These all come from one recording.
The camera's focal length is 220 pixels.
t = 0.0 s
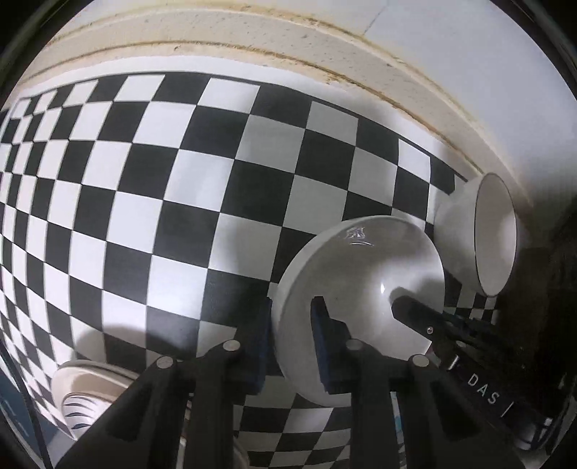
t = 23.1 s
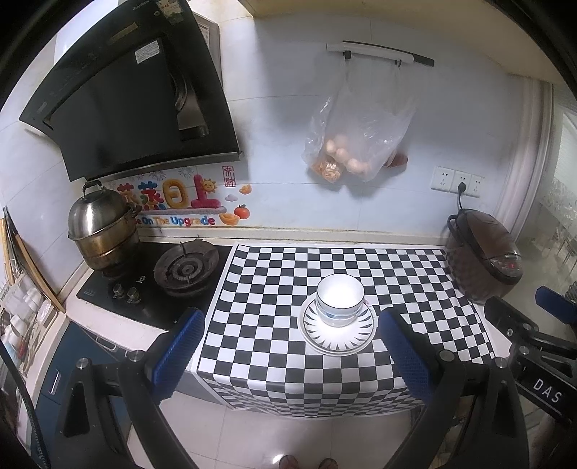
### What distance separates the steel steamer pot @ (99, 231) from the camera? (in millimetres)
~569 millimetres

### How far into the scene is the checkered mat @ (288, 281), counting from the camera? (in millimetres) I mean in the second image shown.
~707 millimetres

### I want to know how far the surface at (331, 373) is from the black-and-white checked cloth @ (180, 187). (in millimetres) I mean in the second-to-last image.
~150 millimetres

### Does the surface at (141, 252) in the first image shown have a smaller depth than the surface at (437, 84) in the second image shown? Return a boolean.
True

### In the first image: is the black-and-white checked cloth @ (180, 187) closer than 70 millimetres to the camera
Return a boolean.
False

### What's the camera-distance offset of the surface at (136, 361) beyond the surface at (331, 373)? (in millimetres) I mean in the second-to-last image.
~69 millimetres

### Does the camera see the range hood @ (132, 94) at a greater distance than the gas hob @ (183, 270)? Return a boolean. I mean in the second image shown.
False

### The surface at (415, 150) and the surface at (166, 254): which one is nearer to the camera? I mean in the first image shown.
The surface at (166, 254)

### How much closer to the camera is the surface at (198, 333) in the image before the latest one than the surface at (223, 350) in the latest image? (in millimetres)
360 millimetres

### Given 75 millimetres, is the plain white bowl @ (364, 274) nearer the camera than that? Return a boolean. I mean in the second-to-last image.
False

